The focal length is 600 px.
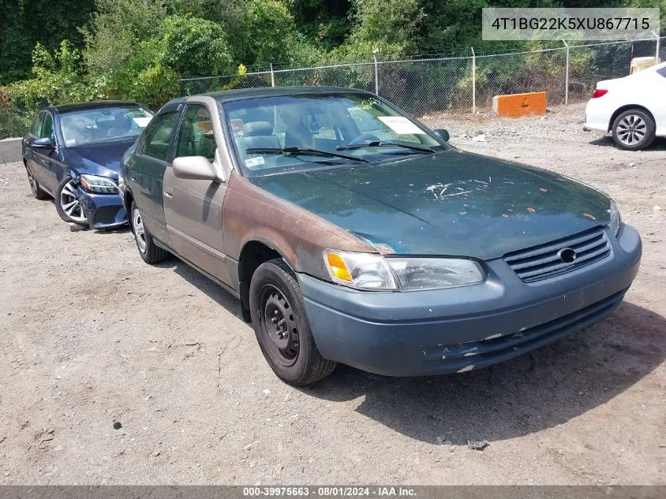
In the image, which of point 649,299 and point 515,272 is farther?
point 649,299

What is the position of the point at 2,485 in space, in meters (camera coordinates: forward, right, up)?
(2.92, -1.61, -1.16)

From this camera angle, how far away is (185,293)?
5282mm

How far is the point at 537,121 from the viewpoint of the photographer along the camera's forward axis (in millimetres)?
15723

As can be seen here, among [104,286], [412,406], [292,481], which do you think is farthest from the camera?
[104,286]

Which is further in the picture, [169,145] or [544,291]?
[169,145]

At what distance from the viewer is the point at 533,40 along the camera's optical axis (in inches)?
847

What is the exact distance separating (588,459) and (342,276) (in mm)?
1410

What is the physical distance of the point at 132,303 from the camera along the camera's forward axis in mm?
5165

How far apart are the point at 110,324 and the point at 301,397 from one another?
6.77 ft

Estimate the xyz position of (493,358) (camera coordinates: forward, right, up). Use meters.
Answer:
(2.90, 0.78, -0.53)

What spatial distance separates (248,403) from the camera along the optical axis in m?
3.48

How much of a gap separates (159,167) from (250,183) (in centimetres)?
158

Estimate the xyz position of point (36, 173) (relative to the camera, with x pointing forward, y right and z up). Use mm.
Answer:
(9292, -4609, 1191)

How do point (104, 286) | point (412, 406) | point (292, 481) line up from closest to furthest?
point (292, 481), point (412, 406), point (104, 286)

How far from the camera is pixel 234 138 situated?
13.3 ft

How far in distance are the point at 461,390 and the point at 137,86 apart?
1434cm

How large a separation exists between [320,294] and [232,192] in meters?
1.17

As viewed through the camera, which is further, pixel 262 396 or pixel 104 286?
pixel 104 286

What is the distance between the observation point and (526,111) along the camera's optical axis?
16887 millimetres

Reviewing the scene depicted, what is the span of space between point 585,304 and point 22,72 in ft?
74.3

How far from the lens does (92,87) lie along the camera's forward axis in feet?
51.3

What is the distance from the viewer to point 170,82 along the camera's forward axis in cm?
1584
